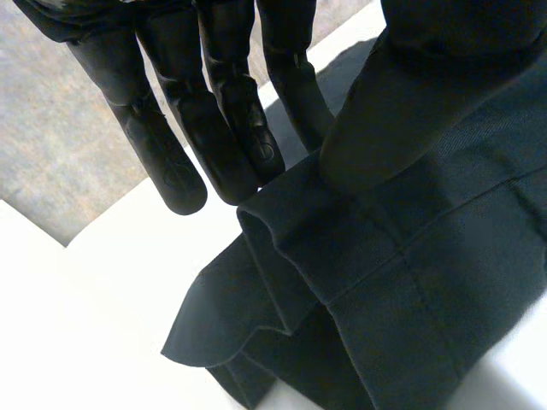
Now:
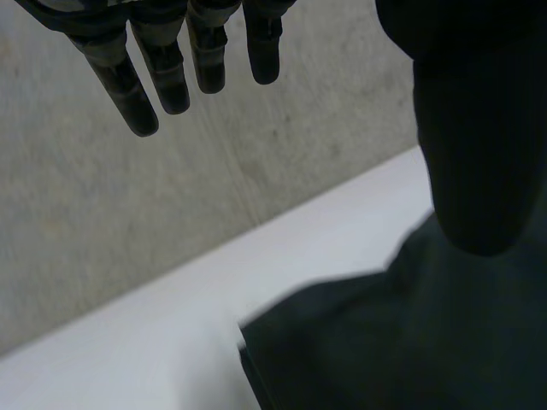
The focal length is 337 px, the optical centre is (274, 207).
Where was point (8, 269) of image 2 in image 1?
[85, 148]
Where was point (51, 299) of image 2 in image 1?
[122, 167]
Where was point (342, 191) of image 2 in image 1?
[335, 36]
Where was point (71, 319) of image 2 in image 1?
[140, 179]
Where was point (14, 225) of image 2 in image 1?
[78, 114]
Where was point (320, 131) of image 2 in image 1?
out of view
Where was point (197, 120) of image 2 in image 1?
out of view
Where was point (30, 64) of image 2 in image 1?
out of view
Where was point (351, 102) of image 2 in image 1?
out of view
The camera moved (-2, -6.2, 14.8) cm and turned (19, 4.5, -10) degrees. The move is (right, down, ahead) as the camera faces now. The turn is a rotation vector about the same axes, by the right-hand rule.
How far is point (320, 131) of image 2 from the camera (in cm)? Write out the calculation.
Match in image 1: out of view, so can't triangulate
Estimated depth ≈ 68.2 cm
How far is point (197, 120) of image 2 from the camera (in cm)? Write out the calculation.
Match in image 1: out of view, so can't triangulate
Estimated depth ≈ 58.6 cm
